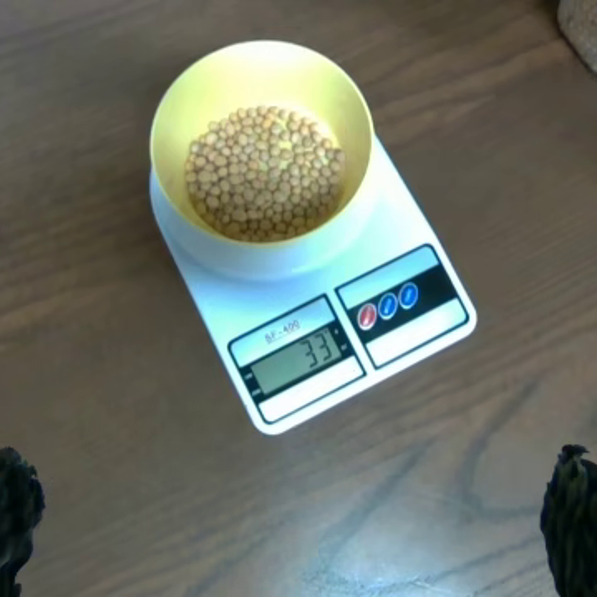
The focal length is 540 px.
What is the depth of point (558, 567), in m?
0.091
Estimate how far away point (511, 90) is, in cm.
38.5
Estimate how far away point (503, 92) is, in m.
0.385
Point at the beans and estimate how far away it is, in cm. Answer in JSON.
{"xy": [264, 166], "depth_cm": 31.9}
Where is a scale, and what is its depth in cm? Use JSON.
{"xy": [209, 307], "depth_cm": 32.4}
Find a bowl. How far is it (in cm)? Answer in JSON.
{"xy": [264, 251], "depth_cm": 27.8}
